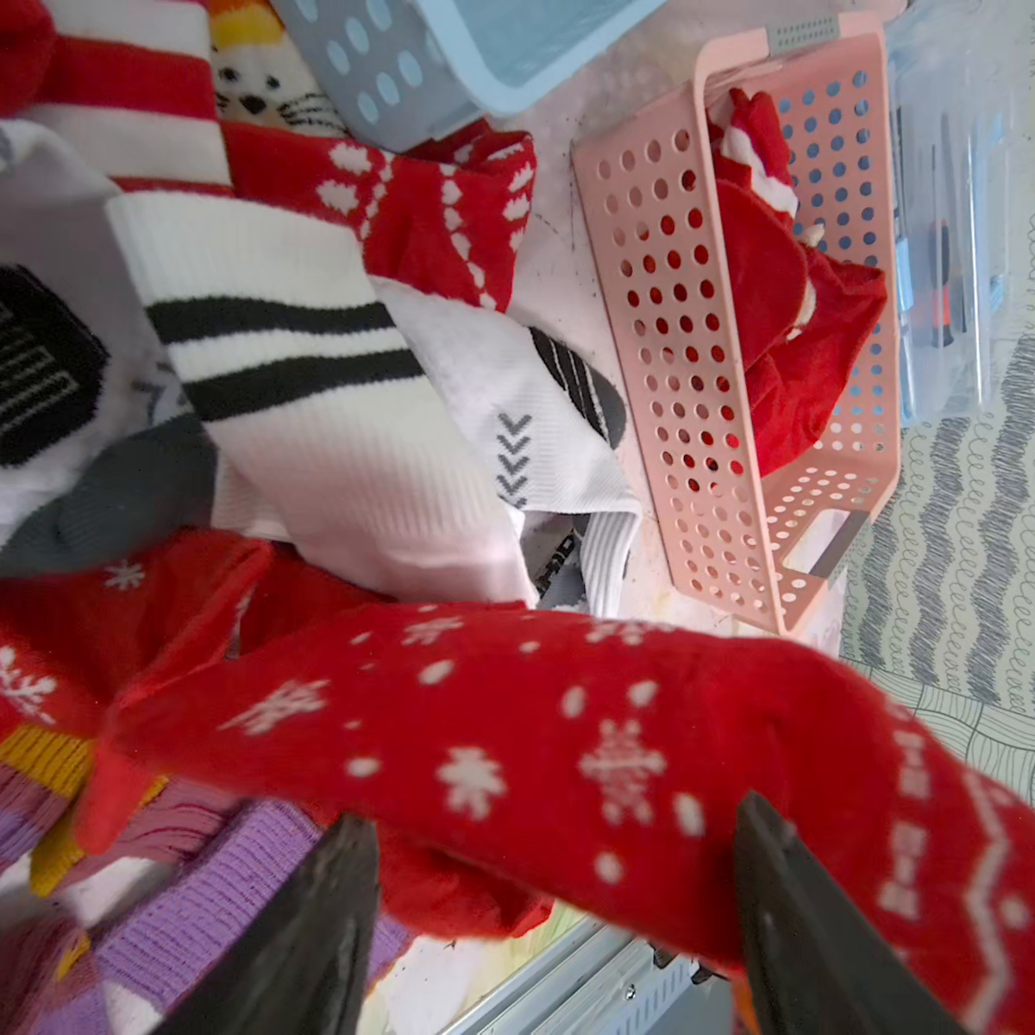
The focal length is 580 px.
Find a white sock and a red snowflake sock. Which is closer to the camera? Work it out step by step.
White sock: pixel (312, 397), depth ≈ 15.5 cm
Red snowflake sock: pixel (565, 745), depth ≈ 10.1 cm
Depths: 10.1 < 15.5
Closer: red snowflake sock
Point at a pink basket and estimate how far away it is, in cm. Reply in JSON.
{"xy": [732, 515], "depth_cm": 32.7}
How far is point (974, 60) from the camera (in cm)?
35.7
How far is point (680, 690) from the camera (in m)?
0.11
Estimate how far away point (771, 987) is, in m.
0.08
